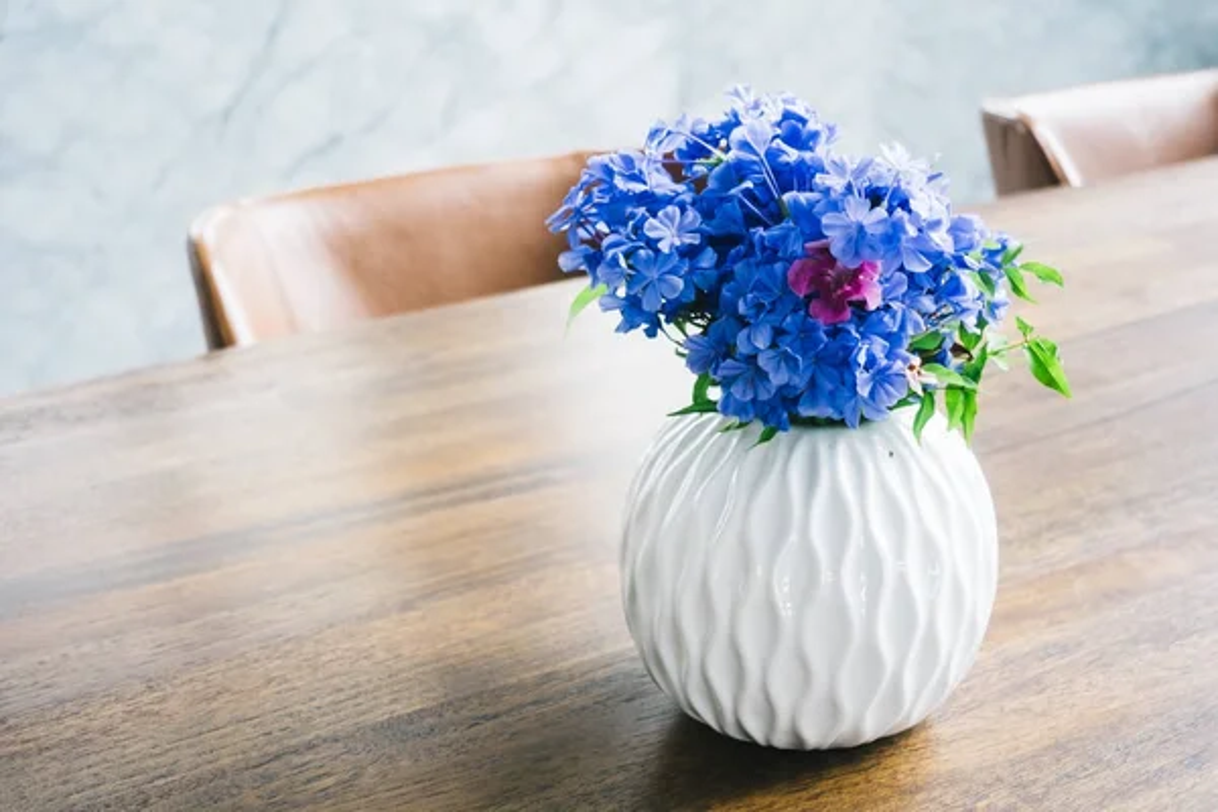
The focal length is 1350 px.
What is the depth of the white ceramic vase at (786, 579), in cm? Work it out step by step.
Endpoints: (620, 579), (998, 579)
Real size ≈ 16.3 cm
Apparent size = 998 - 620 = 378 px
Distance = focal length * real size / apparent size = 1350 * 16.3 / 378 = 58.2 cm
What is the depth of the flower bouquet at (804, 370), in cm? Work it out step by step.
Endpoints: (791, 96), (791, 750)
Real size ≈ 27.6 cm
Apparent size = 750 - 96 = 654 px
Distance = focal length * real size / apparent size = 1350 * 27.6 / 654 = 57.0 cm
